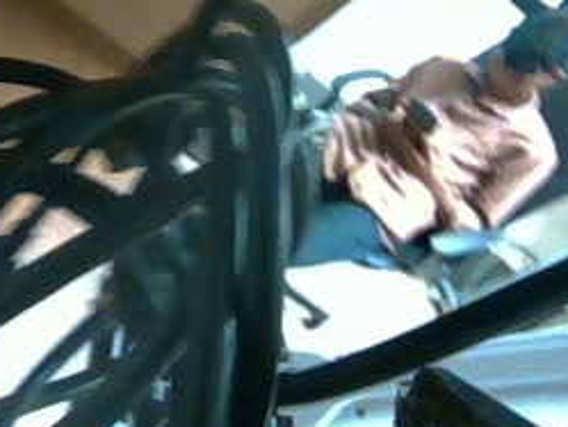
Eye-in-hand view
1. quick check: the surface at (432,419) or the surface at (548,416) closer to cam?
the surface at (432,419)
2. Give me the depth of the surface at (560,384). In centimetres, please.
39.6 centimeters
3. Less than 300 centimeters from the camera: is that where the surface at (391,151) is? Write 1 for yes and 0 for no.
1
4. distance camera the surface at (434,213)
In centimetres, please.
204.4 centimeters
